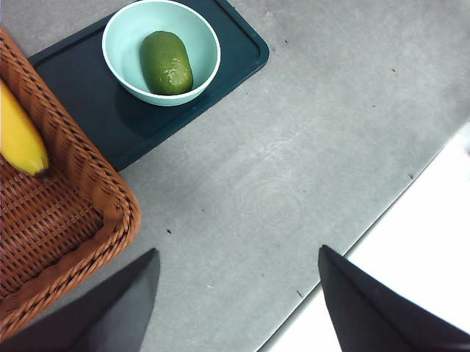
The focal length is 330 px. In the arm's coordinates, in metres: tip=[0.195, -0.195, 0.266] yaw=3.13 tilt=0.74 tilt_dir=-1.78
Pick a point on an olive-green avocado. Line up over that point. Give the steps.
Olive-green avocado: at (167, 61)
Spot straight below the gripper: (201, 286)
Offset right in the image ≈ -0.051 m
Offset up in the image ≈ 0.230 m
Image right, in the arm's axes = (cos(yaw), sin(yaw)) = (cos(3.13), sin(3.13)) = (-1.000, 0.012)
Image up, in the arm's axes = (-sin(yaw), cos(yaw)) = (-0.012, -1.000)
Move = offset right * image right + offset up * image up = -0.051 * (-1.000, 0.012) + 0.230 * (-0.012, -1.000) = (0.048, -0.231) m
New position = tip + move = (0.195, -0.195) + (0.048, -0.231) = (0.243, -0.426) m
Distance to move = sqrt(0.048^2 + (-0.231)^2) = 0.236 m
Lined up before the move (within 0.02 m)? 0.236 >= 0.02, so no
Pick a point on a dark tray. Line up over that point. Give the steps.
Dark tray: at (89, 110)
Spot straight below the gripper: (201, 286)
Offset right in the image ≈ -0.134 m
Offset up in the image ≈ 0.187 m
Image right, in the arm's axes = (cos(yaw), sin(yaw)) = (cos(3.13), sin(3.13)) = (-1.000, 0.012)
Image up, in the arm's axes = (-sin(yaw), cos(yaw)) = (-0.012, -1.000)
Move = offset right * image right + offset up * image up = -0.134 * (-1.000, 0.012) + 0.187 * (-0.012, -1.000) = (0.132, -0.189) m
New position = tip + move = (0.195, -0.195) + (0.132, -0.189) = (0.327, -0.384) m
Distance to move = sqrt(0.132^2 + (-0.189)^2) = 0.231 m
Lined up before the move (within 0.02 m)? 0.231 >= 0.02, so no
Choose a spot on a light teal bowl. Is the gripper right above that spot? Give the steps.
Light teal bowl: at (123, 61)
Spot straight below the gripper: (201, 286)
Offset right in the image ≈ -0.100 m
Offset up in the image ≈ 0.238 m
Image right, in the arm's axes = (cos(yaw), sin(yaw)) = (cos(3.13), sin(3.13)) = (-1.000, 0.012)
Image up, in the arm's axes = (-sin(yaw), cos(yaw)) = (-0.012, -1.000)
Move = offset right * image right + offset up * image up = -0.100 * (-1.000, 0.012) + 0.238 * (-0.012, -1.000) = (0.097, -0.239) m
New position = tip + move = (0.195, -0.195) + (0.097, -0.239) = (0.292, -0.434) m
Distance to move = sqrt(0.097^2 + (-0.239)^2) = 0.258 m
Lined up (within 0.02 m)? 0.258 >= 0.02, so no
